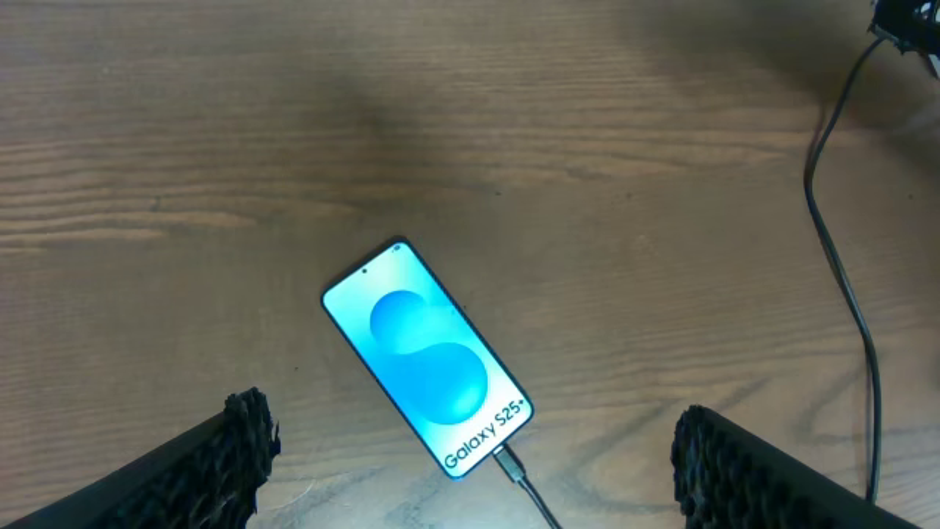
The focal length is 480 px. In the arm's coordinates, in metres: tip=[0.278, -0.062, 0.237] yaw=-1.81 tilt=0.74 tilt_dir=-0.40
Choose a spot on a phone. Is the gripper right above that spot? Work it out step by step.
Phone: at (458, 397)
Where the gripper would land: (419, 406)
Error right in the picture: about 0.026 m
Error up in the picture: about 0.006 m
Picture right, in the arm's axes = (cos(yaw), sin(yaw)) = (cos(-1.81), sin(-1.81)) = (-0.237, -0.972)
Picture up, in the arm's axes = (-sin(yaw), cos(yaw)) = (0.972, -0.237)
Move = error right * picture right + error up * picture up = 0.026 * (-0.237, -0.972) + 0.006 * (0.972, -0.237) = (0.000, -0.027) m
Goal = tip + move = (0.278, -0.062) + (0.000, -0.027) = (0.278, -0.089) m
Length of the move = sqrt(0.000^2 + (-0.027)^2) = 0.027 m
Lined up (within 0.02 m)? 0.027 >= 0.02, so no
